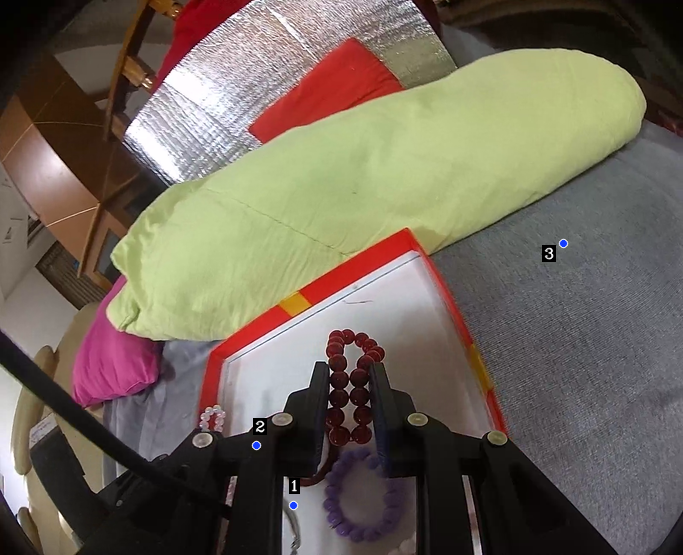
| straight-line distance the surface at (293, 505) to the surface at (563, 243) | 271mm |
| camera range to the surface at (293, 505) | 142mm |
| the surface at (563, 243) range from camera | 138mm |
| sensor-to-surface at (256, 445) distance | 63mm |
